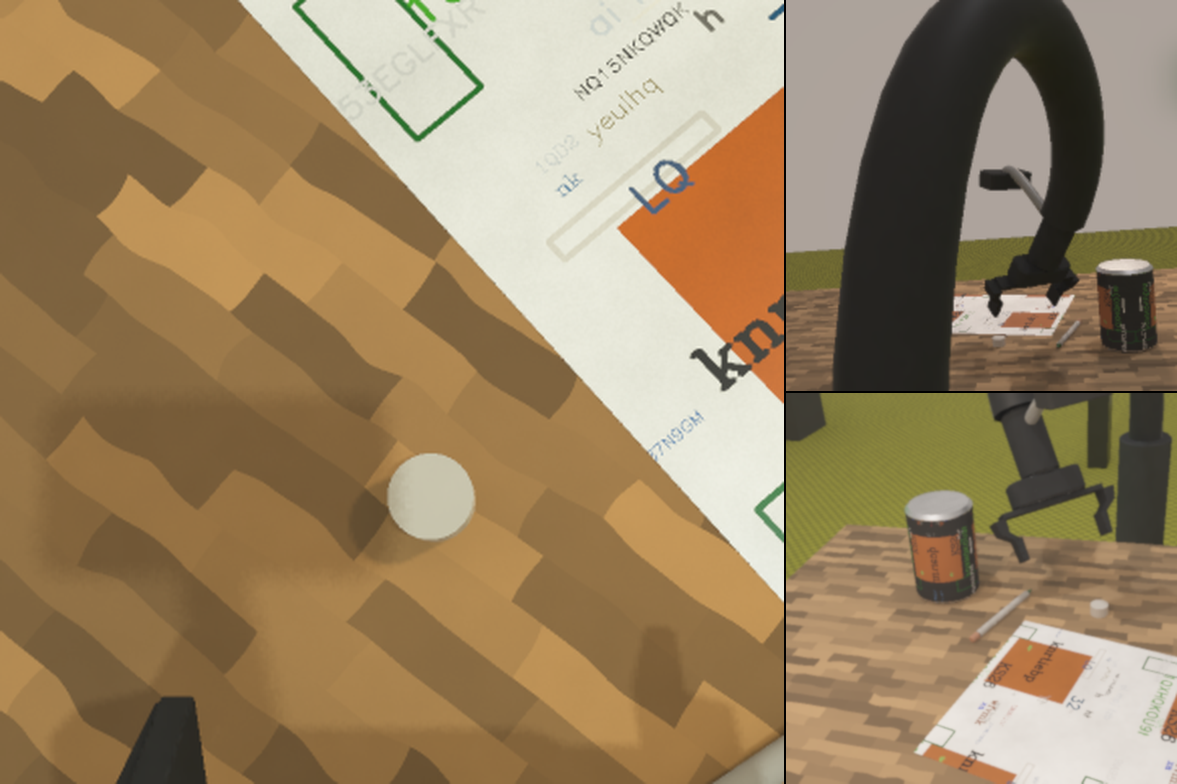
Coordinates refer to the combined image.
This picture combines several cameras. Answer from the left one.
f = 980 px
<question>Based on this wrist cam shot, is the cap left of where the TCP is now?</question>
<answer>yes</answer>
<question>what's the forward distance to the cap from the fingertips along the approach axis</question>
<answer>6.8 centimeters</answer>
